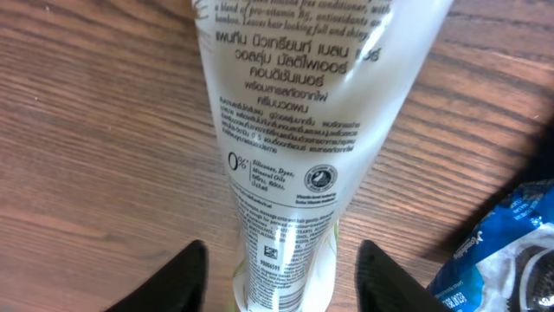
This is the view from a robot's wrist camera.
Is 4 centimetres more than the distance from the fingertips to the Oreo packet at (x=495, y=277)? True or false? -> false
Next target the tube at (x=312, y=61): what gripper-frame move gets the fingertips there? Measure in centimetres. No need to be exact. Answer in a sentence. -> To land the fingertips on the tube at (x=312, y=61), translate the gripper 1 centimetre right, 6 centimetres up and 1 centimetre back.
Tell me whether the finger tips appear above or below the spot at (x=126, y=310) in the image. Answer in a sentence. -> The finger tips appear above the spot at (x=126, y=310) in the image.
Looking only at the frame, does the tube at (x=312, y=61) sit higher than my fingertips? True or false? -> True.
